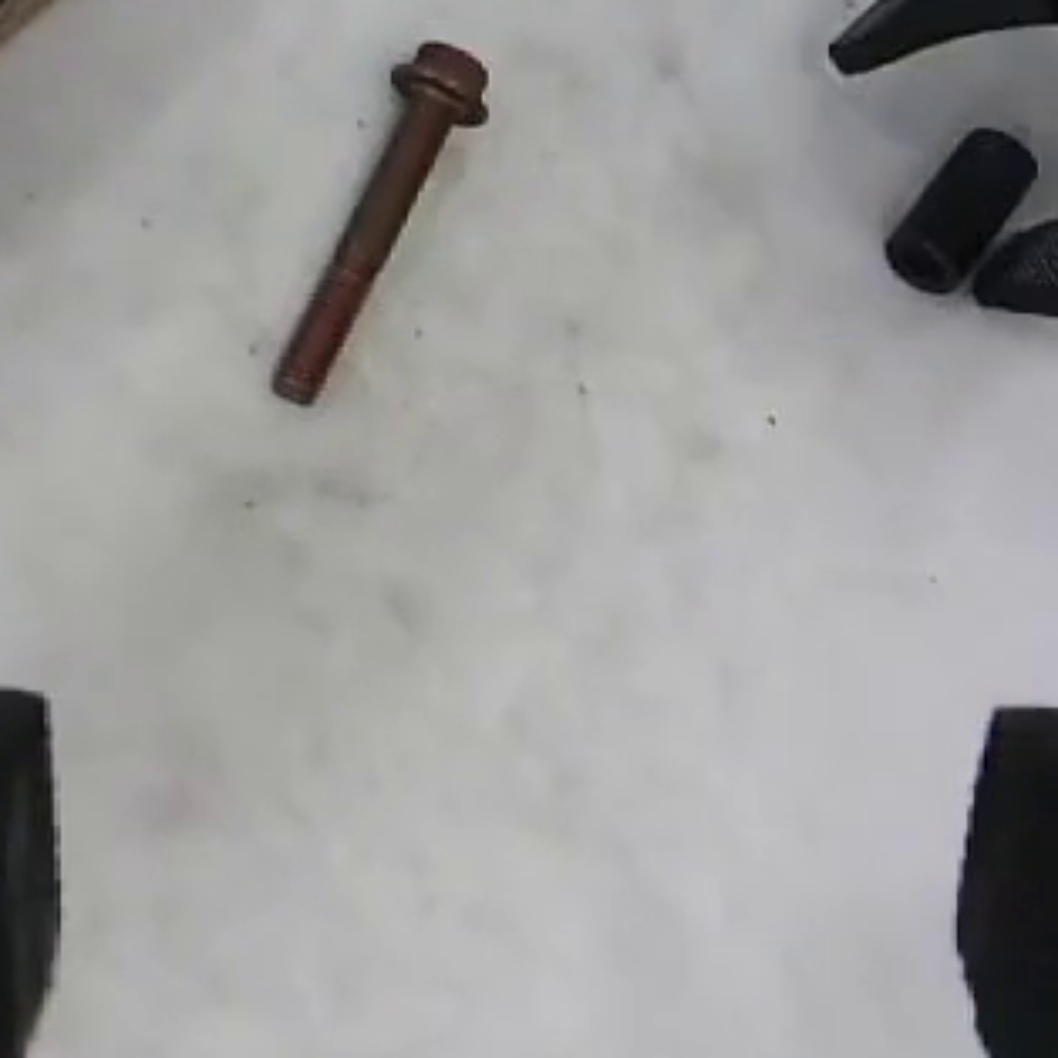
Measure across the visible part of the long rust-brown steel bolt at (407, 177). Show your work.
True span ≈ 6.9 cm
Opposite edges: (325, 390), (457, 51)
Span in pixels = √((457 - 325)² + (390 - 51)²) = 364 px
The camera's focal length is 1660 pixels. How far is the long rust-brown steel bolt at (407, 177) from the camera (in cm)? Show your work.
Distance = focal length · true span / span in pixels = 1660 · 6.9 / 364 = 31.5 cm
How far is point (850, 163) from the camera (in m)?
0.36
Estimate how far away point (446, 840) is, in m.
0.31
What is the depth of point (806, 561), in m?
0.34
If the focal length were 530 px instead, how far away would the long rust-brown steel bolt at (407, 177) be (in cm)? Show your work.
Distance = focal length · true span / span in pixels = 530 · 6.9 / 364 = 10.0 cm
